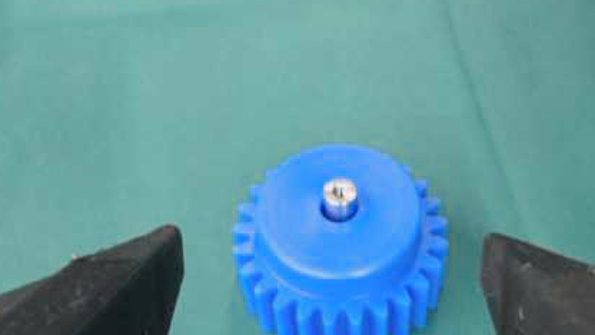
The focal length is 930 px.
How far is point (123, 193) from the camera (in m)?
0.390
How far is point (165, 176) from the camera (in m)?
0.395
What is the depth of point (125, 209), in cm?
38.5
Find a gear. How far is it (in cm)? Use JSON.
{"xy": [341, 238], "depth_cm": 32.2}
